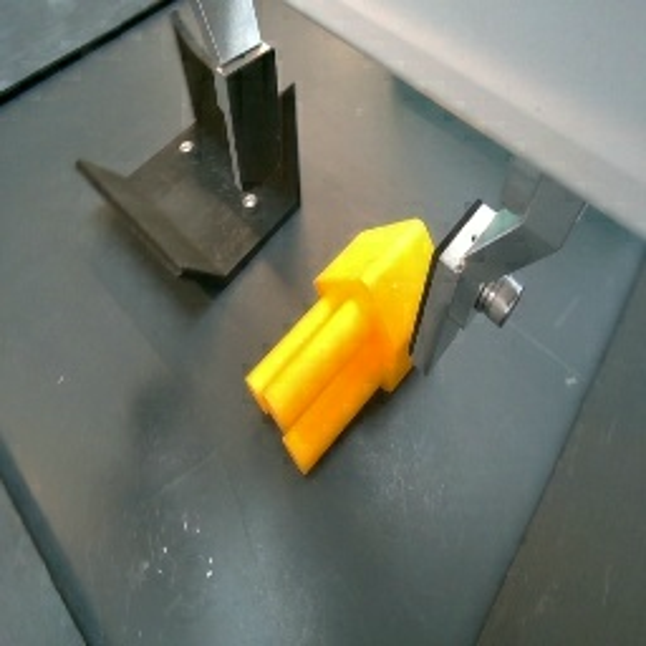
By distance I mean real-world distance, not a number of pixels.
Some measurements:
The direct distance between the spot at (465, 599) and the spot at (465, 493) works out to 4 centimeters.
The spot at (228, 266) is at a depth of 27 centimeters.
The picture puts the spot at (465, 599) at a depth of 18 centimeters.
As the crow flies, the spot at (637, 314) to the spot at (228, 266) is 26 centimeters.
The spot at (331, 389) and the spot at (354, 170) sit about 16 centimeters from each other.
In terms of distance to the camera, between the spot at (230, 478) and the spot at (354, 170) the larger belongs to the spot at (354, 170).
Relative to the camera, the spot at (331, 389) sits at a depth of 20 centimeters.
